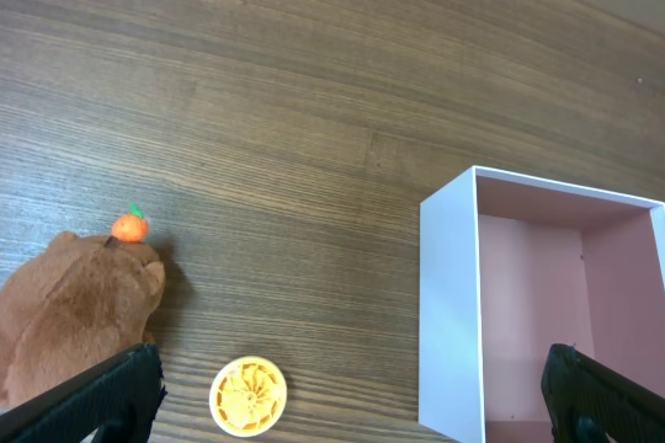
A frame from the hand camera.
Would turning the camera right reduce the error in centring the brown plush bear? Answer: No.
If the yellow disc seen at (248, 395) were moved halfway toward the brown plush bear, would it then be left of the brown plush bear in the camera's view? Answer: No.
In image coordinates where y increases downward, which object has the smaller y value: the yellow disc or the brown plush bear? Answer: The brown plush bear.
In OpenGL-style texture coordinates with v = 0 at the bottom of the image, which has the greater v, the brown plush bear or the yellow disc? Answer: The brown plush bear.
